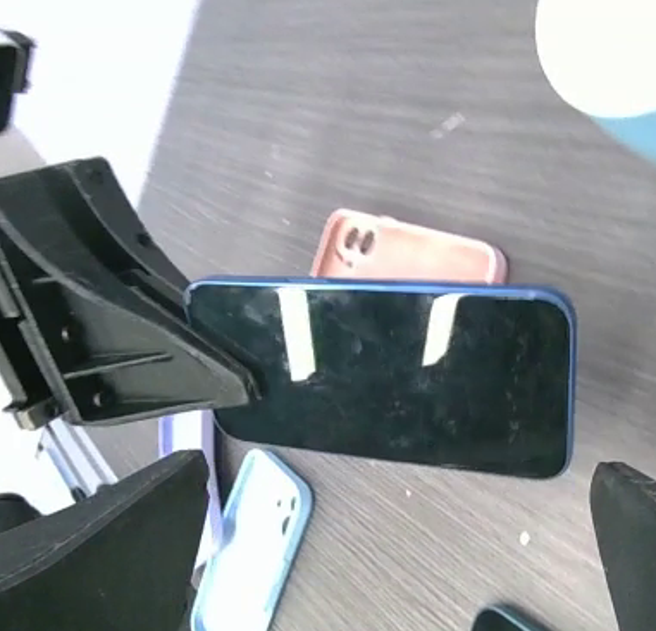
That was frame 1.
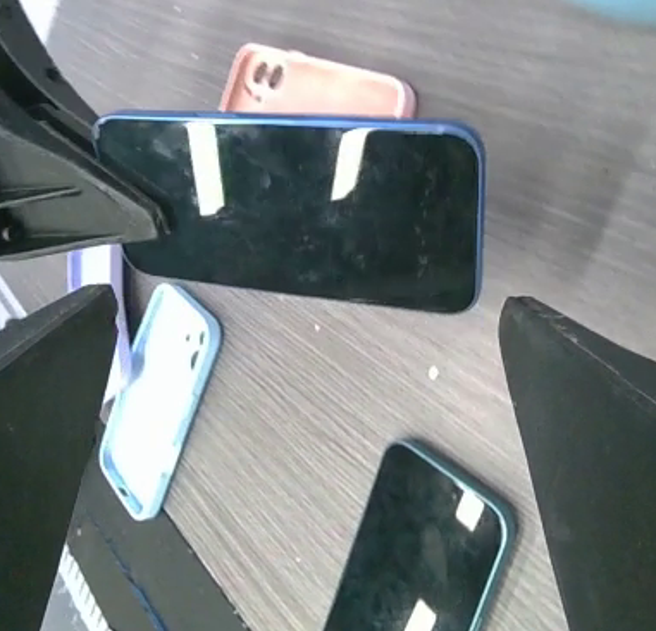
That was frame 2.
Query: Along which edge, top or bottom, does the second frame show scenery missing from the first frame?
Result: Bottom
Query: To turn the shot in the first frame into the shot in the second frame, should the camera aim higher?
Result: No
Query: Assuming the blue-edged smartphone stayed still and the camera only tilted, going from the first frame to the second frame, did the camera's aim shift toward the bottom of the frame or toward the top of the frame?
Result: Toward the bottom of the frame
